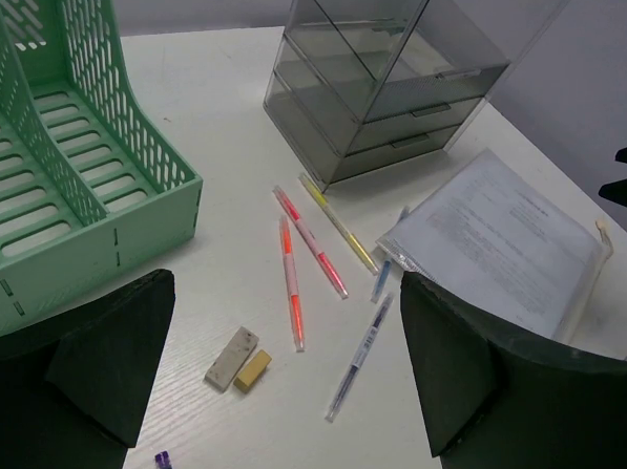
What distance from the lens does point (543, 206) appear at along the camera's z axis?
64.8 centimetres

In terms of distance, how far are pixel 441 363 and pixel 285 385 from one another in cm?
28.4

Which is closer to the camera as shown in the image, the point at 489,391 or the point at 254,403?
the point at 489,391

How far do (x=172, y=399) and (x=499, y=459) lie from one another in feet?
1.007

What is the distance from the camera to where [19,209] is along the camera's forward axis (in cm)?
36.9

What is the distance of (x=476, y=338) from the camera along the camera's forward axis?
0.283 ft

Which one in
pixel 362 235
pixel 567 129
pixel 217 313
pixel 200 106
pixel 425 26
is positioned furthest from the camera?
pixel 567 129

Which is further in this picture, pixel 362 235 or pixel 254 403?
pixel 362 235

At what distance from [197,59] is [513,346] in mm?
608

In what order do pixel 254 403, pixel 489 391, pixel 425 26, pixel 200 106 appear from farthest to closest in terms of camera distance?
pixel 425 26 > pixel 200 106 > pixel 254 403 > pixel 489 391

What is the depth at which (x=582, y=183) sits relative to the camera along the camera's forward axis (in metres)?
0.754

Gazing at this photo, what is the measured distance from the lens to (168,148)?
0.364 metres

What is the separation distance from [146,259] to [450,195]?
0.413 m

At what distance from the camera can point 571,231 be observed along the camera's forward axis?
2.080ft

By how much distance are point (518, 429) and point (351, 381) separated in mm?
333

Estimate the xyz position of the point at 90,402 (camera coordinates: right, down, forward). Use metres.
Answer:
(-0.050, 0.038, 0.091)

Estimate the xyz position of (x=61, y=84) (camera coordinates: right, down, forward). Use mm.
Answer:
(-292, -174, 463)

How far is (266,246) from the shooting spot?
443 mm

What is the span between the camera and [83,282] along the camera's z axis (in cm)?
33.9

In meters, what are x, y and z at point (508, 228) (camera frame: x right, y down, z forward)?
(0.276, -0.009, 0.590)

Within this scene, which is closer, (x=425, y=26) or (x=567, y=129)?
(x=425, y=26)

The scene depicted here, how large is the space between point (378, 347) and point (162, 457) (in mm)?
219

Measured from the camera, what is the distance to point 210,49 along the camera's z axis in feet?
1.986
